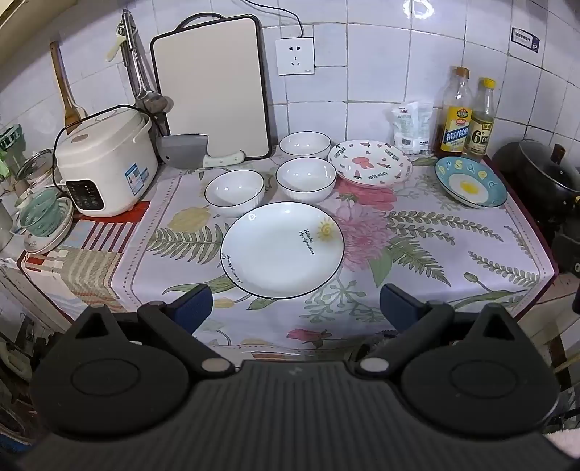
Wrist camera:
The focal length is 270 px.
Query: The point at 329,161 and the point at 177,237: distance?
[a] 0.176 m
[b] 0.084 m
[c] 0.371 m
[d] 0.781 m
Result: c
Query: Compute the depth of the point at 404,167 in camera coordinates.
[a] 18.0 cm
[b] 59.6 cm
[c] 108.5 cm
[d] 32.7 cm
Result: b
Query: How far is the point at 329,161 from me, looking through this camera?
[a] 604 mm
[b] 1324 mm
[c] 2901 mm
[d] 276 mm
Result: a
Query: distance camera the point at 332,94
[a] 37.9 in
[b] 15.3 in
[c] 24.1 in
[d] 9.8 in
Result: c
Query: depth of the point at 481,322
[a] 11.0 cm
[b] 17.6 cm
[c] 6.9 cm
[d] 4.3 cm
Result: c
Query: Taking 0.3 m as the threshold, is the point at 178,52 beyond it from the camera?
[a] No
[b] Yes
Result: b
